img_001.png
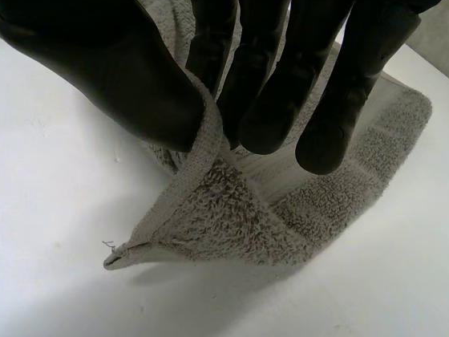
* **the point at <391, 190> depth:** 34 centimeters
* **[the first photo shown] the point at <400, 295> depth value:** 27 centimeters
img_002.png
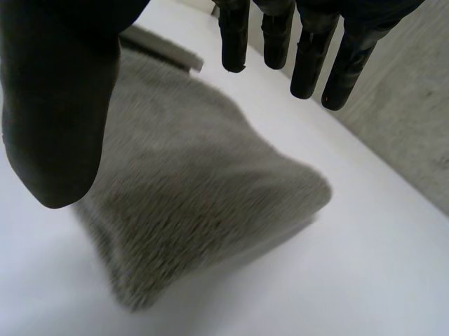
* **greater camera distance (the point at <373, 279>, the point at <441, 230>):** The point at <441, 230>
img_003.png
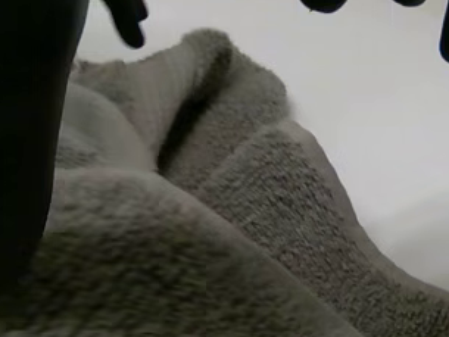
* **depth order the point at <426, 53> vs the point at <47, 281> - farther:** The point at <426, 53>
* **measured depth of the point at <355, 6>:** 62 centimeters
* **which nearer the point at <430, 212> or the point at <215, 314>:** The point at <215, 314>
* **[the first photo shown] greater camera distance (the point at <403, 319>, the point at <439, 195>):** The point at <439, 195>
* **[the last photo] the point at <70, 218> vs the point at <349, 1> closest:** The point at <70, 218>
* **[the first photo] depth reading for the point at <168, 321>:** 21 centimeters
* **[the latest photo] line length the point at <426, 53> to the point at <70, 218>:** 45 centimeters
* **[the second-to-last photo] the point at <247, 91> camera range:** 55 centimeters
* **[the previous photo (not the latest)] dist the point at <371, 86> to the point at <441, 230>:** 32 centimeters
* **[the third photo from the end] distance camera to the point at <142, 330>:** 20 centimeters
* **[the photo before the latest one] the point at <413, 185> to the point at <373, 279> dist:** 34 centimeters
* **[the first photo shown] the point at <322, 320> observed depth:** 24 centimeters
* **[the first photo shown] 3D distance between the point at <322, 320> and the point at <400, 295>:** 8 centimeters
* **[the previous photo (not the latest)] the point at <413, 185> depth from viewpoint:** 57 centimeters
